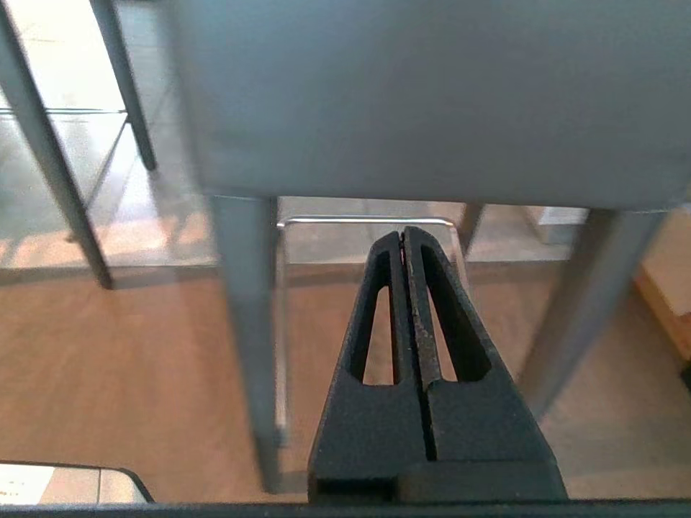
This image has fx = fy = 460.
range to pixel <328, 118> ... 28.8 centimeters
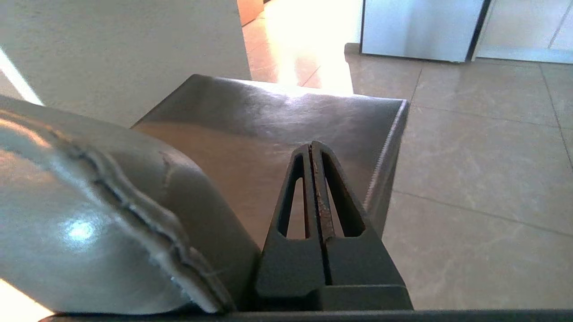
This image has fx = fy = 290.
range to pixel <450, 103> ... 149.3 centimeters
